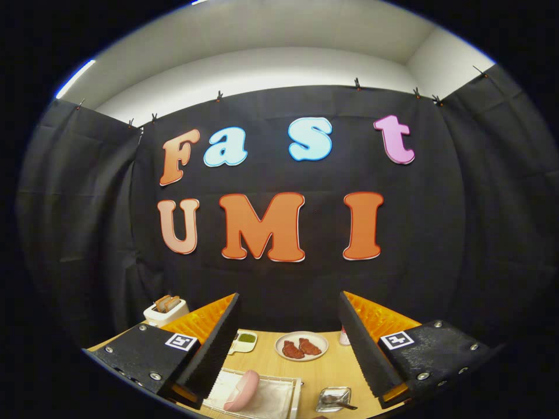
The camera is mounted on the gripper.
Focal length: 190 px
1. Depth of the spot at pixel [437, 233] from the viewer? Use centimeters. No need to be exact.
The spot at pixel [437, 233] sits about 58 centimeters away.
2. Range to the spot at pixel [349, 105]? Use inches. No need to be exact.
It's about 27 inches away.
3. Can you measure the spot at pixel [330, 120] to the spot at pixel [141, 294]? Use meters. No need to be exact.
It's about 1.41 meters.
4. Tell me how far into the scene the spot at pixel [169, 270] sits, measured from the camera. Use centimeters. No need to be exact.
It's 81 centimeters away.
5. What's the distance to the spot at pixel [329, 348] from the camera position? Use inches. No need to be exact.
19 inches, roughly.
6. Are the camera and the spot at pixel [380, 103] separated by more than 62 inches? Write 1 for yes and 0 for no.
0
